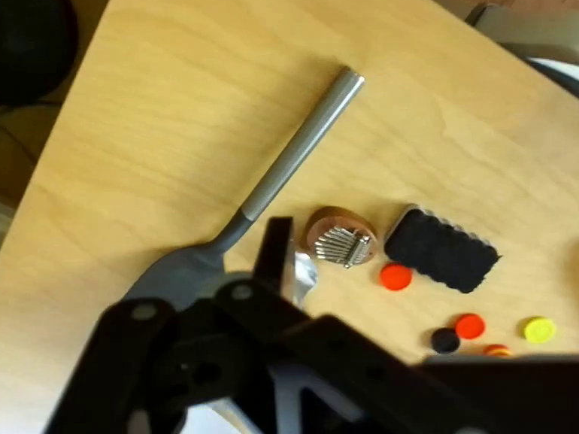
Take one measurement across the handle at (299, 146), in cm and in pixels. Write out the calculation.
Actual size: about 16.3 cm
Edges: (246, 217), (355, 73)
Size in the image = sqrt((355 - 246)^2 + (217 - 73)^2) = 181 px
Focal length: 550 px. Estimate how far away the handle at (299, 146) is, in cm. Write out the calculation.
Distance = focal length * actual size / size in the image = 550 * 16.3 / 181 = 49.5 cm
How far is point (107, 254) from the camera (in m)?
0.521
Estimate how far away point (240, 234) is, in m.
0.514
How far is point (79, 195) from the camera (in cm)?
49.2
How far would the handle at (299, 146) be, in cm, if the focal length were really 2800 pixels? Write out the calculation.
Distance = focal length * actual size / size in the image = 2800 * 16.3 / 181 = 252.2 cm
